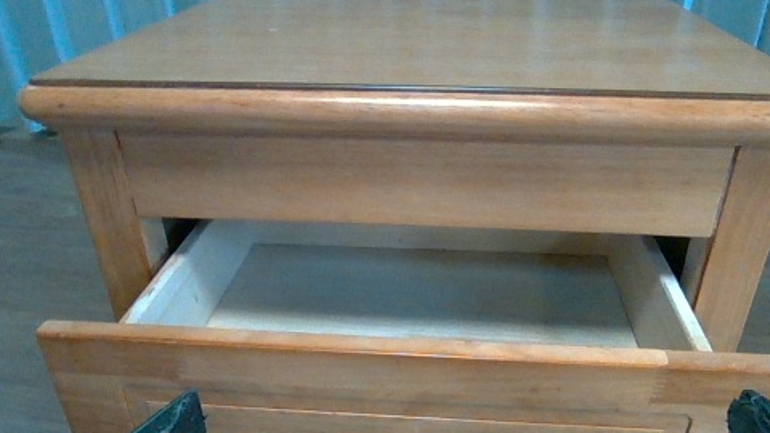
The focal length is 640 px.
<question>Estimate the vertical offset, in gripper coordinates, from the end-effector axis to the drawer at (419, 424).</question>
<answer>Down 16.8 centimeters.</answer>
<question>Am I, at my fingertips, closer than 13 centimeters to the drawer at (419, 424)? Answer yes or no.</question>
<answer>No.</answer>
